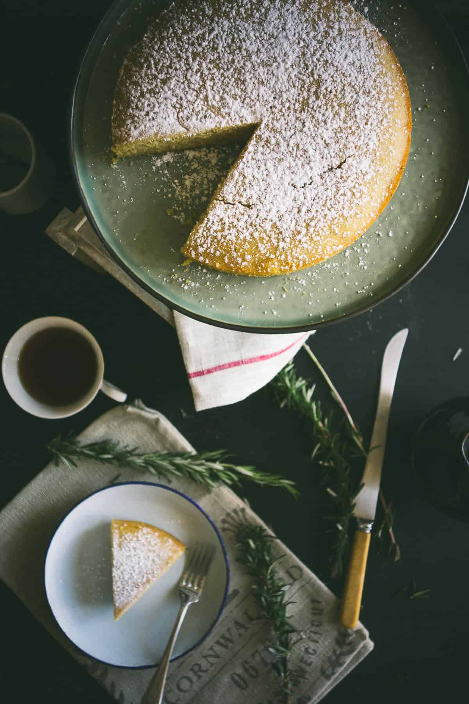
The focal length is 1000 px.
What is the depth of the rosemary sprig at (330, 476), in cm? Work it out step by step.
Edge pixels: (279, 373), (342, 573)
Actual size across the view ≈ 20.7 cm
Size in the image = √((342 - 279)² + (573 - 373)²) = 210 px
Distance = focal length · actual size / size in the image = 1000 · 20.7 / 210 = 98.6 cm
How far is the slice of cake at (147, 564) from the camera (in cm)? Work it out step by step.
Edge pixels: (116, 520), (116, 620)
Actual size across the view ≈ 9.4 cm
Size in the image = 620 - 520 = 100 px
Distance = focal length · actual size / size in the image = 1000 · 9.4 / 100 = 94.0 cm
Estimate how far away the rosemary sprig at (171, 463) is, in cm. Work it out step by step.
Edge pixels: (49, 451), (284, 478)
Actual size across the view ≈ 22.8 cm
Size in the image = √((284 - 49)² + (478 - 451)²) = 237 px
Distance = focal length · actual size / size in the image = 1000 · 22.8 / 237 = 96.2 cm
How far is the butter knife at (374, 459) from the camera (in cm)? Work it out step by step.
Edge pixels: (395, 335), (344, 627)
Actual size across the view ≈ 29.1 cm
Size in the image = √((395 - 344)² + (627 - 335)²) = 296 px
Distance = focal length · actual size / size in the image = 1000 · 29.1 / 296 = 98.3 cm
